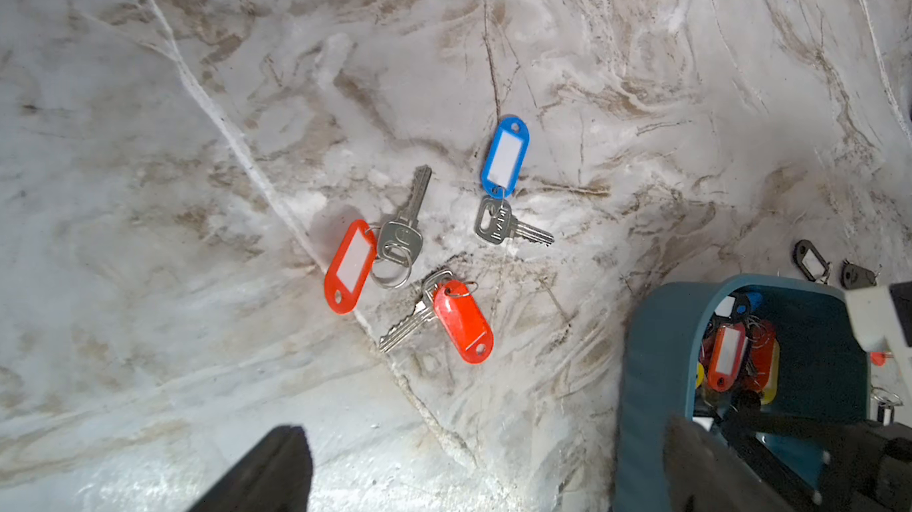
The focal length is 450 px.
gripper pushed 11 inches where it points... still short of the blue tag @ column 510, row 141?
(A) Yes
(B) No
B
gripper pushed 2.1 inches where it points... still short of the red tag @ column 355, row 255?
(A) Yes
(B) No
A
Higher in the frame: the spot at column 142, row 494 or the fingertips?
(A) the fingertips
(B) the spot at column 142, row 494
A
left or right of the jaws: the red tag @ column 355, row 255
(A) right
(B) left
B
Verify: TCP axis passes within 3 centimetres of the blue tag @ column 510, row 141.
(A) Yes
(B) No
A
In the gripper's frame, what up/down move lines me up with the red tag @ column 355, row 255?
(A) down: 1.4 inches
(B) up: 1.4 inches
A
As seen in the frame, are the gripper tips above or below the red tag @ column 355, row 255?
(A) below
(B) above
A
